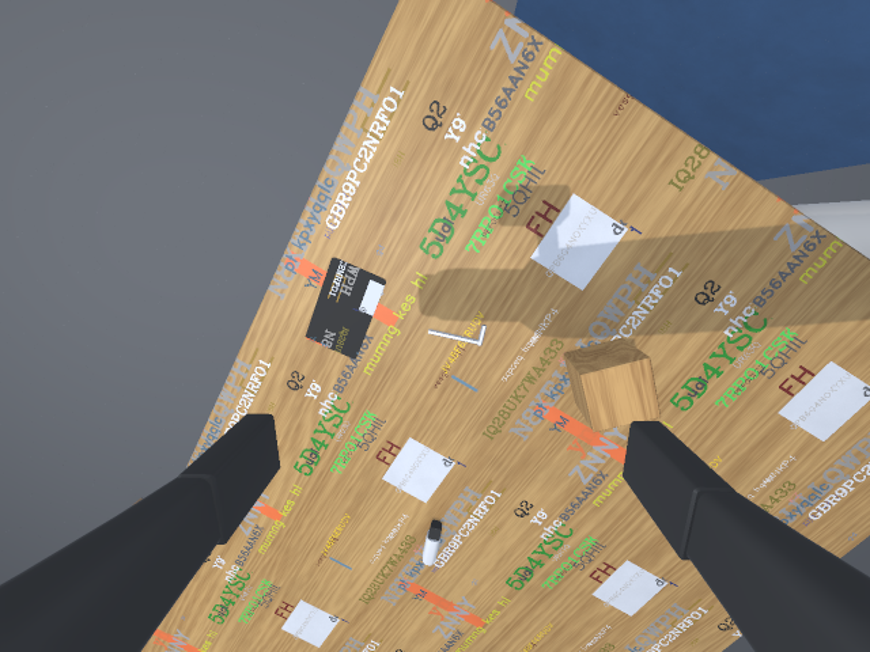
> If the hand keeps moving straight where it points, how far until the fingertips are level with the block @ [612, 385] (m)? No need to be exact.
The approach-axis offset between the TCP and the block @ [612, 385] is 0.17 metres.
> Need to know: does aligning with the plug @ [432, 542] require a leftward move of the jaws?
yes
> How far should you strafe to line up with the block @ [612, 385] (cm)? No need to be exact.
Measured left/right from the fingertips, the block @ [612, 385] sits 13 centimetres right.
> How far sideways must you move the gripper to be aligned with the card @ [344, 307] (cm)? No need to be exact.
Measured left/right from the fingertips, the card @ [344, 307] sits 10 centimetres left.
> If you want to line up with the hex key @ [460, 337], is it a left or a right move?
Compared with the jaws, the hex key @ [460, 337] is off to the right.
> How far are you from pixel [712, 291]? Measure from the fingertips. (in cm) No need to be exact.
Distance from the claw tips to pixel [712, 291] is estimated at 32 centimetres.
